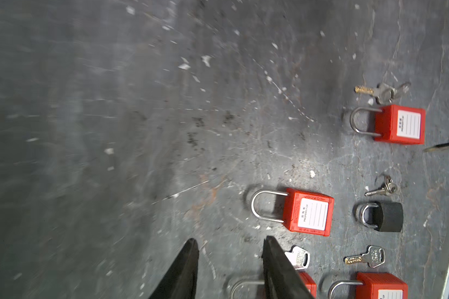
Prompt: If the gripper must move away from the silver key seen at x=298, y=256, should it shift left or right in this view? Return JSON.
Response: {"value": "left"}

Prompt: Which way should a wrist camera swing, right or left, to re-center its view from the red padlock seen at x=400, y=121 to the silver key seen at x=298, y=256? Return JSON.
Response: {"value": "left"}

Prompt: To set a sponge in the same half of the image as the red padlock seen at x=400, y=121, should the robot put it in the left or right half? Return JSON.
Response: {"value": "right"}

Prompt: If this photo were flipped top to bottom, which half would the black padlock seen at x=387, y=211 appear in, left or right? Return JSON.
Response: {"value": "right"}

